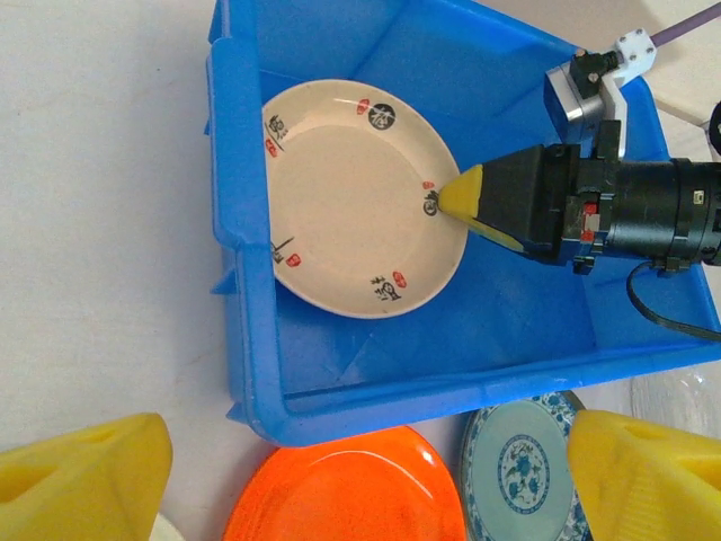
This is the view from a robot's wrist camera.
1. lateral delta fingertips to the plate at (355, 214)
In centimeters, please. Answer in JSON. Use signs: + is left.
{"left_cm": 0.7}
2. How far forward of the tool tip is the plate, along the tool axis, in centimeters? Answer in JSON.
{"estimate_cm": 19.8}
